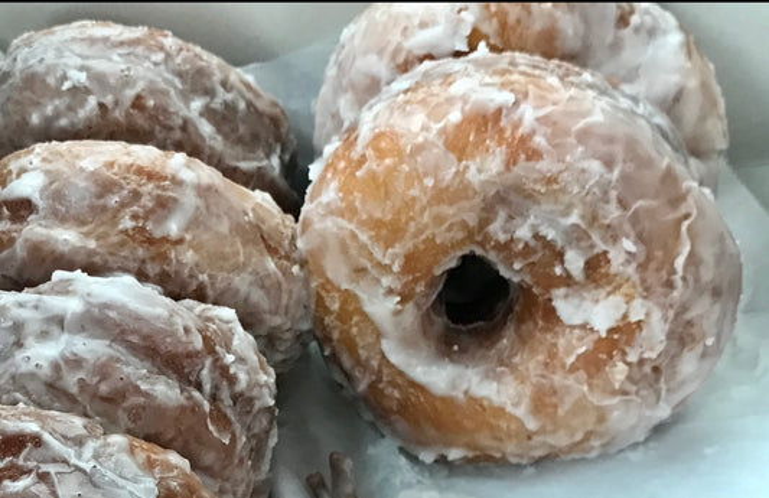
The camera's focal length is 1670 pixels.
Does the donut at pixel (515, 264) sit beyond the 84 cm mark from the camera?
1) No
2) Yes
1)
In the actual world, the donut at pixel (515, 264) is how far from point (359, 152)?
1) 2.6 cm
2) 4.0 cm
2)
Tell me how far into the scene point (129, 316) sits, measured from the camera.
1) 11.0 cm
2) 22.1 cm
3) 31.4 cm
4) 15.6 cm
3)
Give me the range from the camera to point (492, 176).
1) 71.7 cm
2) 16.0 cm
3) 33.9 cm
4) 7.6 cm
3)
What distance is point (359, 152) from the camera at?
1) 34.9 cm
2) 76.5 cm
1)
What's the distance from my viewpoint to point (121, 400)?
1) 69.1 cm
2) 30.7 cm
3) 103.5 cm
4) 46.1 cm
2)
